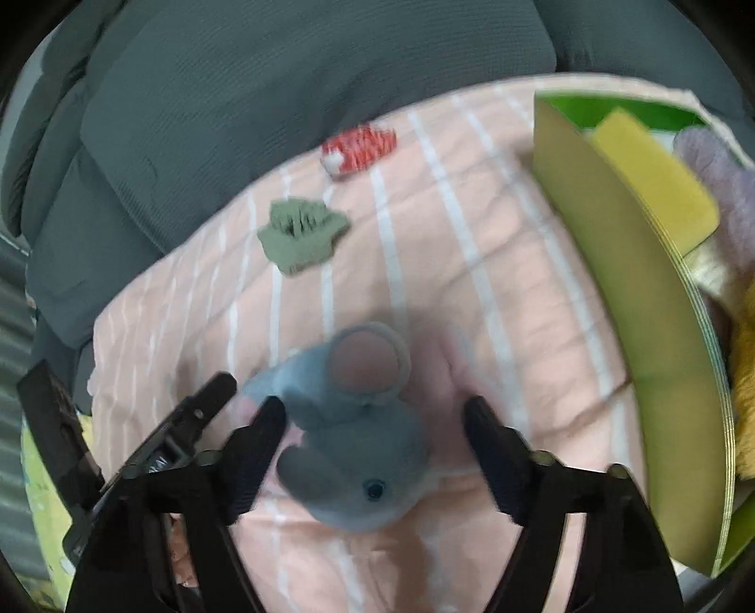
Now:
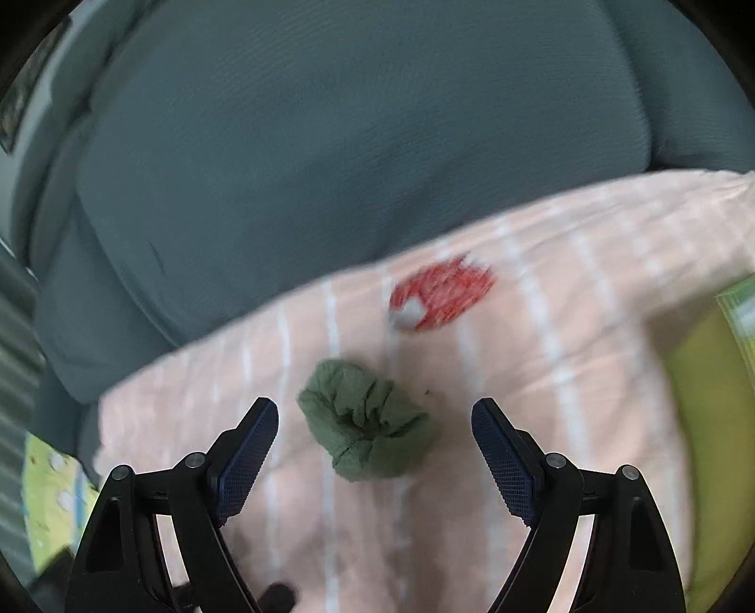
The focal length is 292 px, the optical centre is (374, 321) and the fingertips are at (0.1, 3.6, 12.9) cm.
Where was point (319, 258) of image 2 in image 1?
[277, 151]
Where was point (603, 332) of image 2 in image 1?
[482, 161]
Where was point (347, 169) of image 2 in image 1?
[295, 83]
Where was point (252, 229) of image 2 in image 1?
[229, 132]
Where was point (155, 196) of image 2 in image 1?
[155, 120]
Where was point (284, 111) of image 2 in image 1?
[252, 50]
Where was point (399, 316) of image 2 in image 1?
[326, 162]
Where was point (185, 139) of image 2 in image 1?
[180, 76]
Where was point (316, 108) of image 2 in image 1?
[274, 45]
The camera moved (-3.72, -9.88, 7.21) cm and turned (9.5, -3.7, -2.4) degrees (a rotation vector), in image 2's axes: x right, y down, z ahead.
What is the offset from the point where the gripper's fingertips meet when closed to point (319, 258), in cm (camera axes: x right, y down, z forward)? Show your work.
Same point in image 1: (277, 151)
Lens distortion: too large to triangulate
Depth ≈ 24.2 cm
Right of the camera ≈ -4.7 cm
Down from the camera ≈ -5.4 cm
From the fingertips = (right, down, depth) − fingertips = (-4.7, -5.4, 24.2) − (0.1, 3.6, 12.9) = (-4.8, -9.0, 11.3) cm
Would the fingertips close on that exact spot? no
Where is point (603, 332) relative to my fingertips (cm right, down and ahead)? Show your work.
Same point in image 1: (482, 161)
Lens distortion: too large to triangulate
Depth ≈ 13.8 cm
Right of the camera ≈ 14.1 cm
Down from the camera ≈ 0.7 cm
From the fingertips = (right, down, depth) − fingertips = (14.1, 0.7, 13.8) − (0.1, 3.6, 12.9) = (14.0, -2.9, 0.9) cm
Would the fingertips close on that exact spot? no
